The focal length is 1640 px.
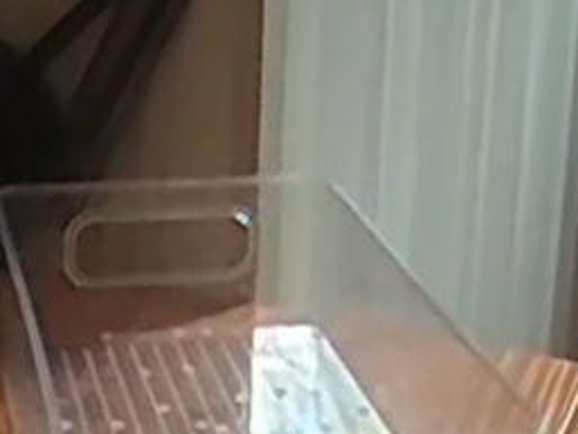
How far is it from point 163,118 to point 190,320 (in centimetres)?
9.6

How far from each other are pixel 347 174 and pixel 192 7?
0.256 meters

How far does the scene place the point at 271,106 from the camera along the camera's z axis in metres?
0.759

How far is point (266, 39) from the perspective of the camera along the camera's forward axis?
2.452ft

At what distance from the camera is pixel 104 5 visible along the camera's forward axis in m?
0.753

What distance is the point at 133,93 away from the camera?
76.2 centimetres

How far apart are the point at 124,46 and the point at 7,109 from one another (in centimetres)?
6.4

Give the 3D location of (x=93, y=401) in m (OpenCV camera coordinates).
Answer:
(-0.079, 0.074, 0.665)

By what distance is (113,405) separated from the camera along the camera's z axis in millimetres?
663

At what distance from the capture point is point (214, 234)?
0.730 m

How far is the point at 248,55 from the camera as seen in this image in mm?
747

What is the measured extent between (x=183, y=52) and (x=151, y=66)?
16mm

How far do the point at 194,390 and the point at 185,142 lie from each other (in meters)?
0.135

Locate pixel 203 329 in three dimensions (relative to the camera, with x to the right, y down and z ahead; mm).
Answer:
(-38, 50, 733)

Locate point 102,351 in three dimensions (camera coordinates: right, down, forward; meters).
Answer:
(-0.081, 0.058, 0.710)

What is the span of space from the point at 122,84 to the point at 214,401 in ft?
0.574

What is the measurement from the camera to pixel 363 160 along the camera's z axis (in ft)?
3.230

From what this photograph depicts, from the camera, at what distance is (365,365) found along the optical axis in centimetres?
74.8
